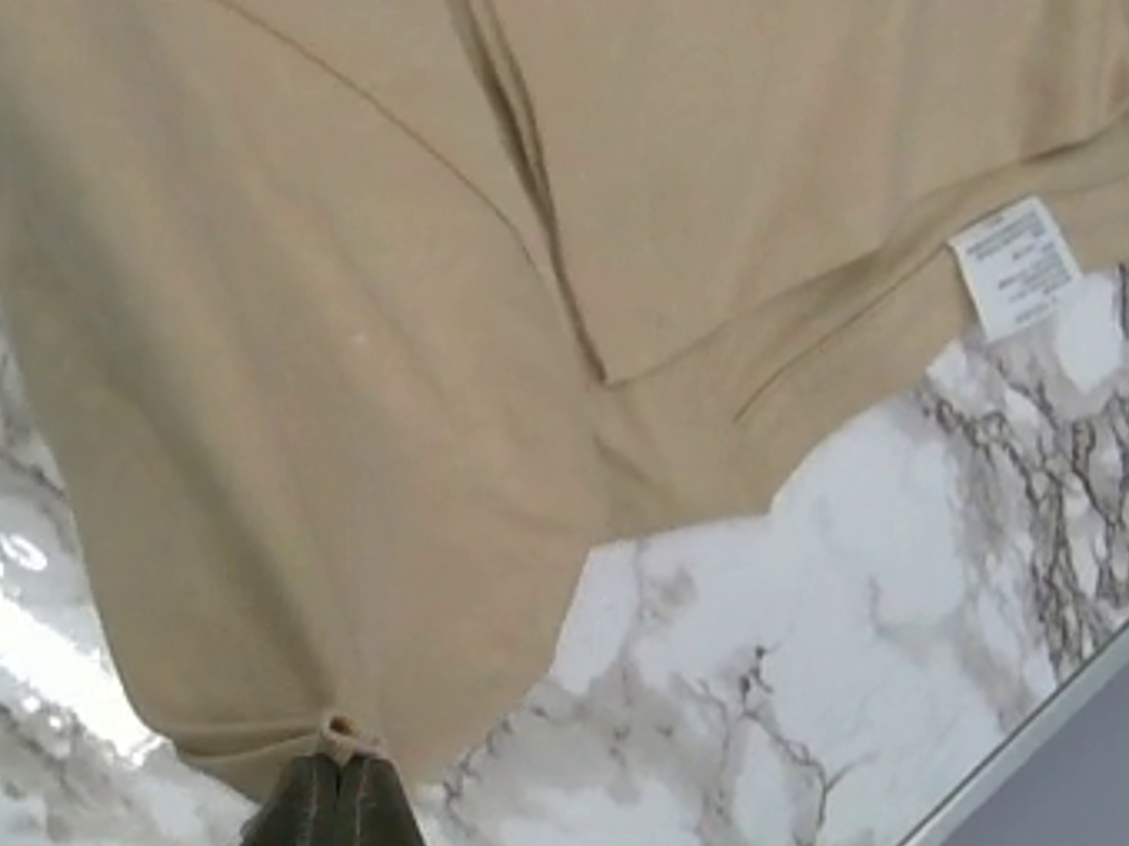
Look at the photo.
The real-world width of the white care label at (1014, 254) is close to 29mm.
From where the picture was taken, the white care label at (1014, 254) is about 343mm away.
